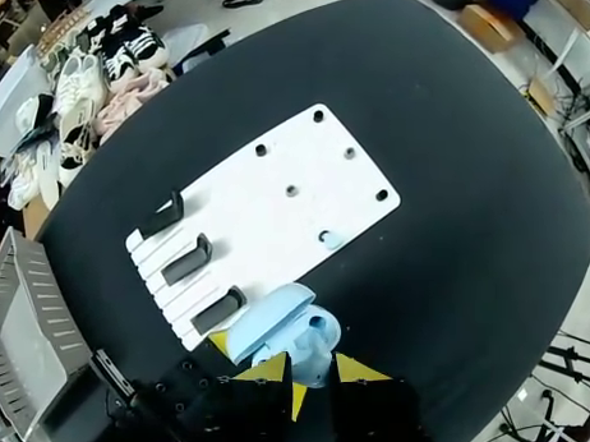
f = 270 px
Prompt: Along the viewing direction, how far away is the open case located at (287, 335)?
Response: 10.2 cm

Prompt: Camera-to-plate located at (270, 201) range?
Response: 29.3 cm

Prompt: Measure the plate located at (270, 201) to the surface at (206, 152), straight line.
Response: 10.7 cm

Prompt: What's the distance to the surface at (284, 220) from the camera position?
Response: 28.9 cm

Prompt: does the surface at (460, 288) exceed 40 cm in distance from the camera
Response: No

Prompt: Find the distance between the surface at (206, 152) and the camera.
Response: 31.5 cm

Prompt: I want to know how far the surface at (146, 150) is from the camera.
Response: 32.1 cm

